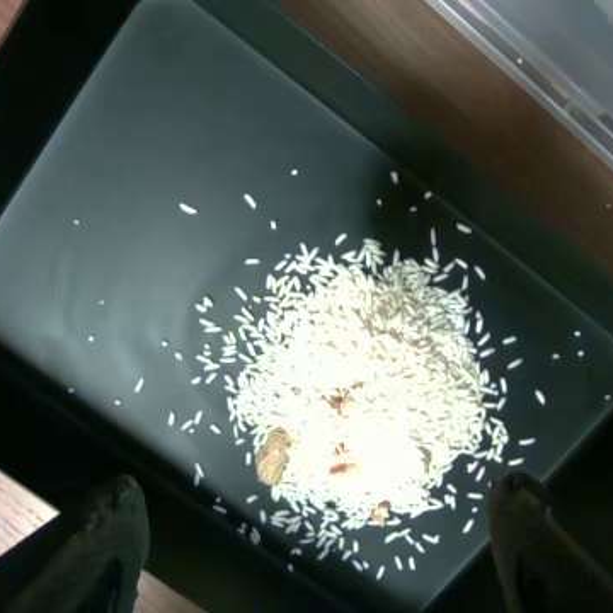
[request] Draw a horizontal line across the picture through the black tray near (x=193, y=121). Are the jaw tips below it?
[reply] Yes.
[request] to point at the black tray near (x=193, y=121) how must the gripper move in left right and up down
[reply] Translate 45 millimeters to the left and 43 millimeters up.
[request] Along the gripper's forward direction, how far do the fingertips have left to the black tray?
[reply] 151 millimeters in the pointing direction.
